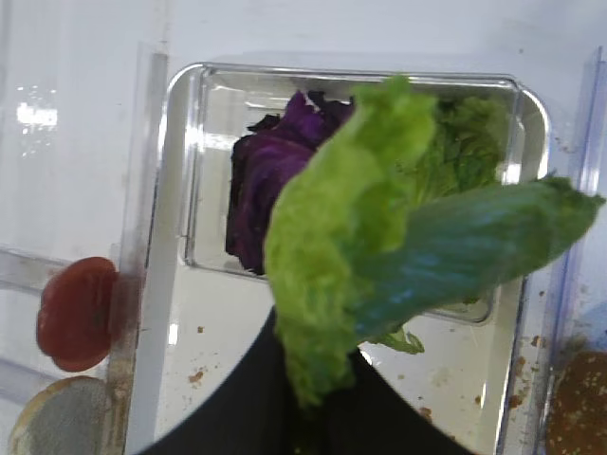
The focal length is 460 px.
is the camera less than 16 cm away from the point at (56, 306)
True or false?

false

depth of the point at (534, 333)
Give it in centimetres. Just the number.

28.4

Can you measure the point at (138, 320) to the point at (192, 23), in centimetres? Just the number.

23.1

